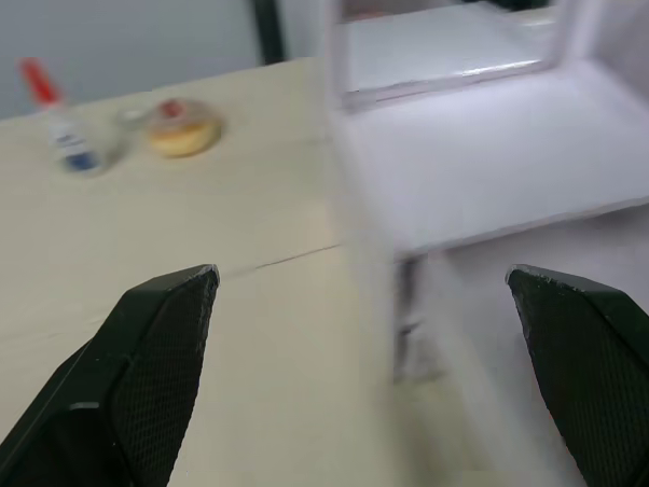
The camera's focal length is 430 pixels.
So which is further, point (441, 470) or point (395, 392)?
Farther: point (395, 392)
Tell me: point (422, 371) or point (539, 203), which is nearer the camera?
That would be point (539, 203).
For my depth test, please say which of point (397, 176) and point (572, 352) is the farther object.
Point (397, 176) is the farther one.
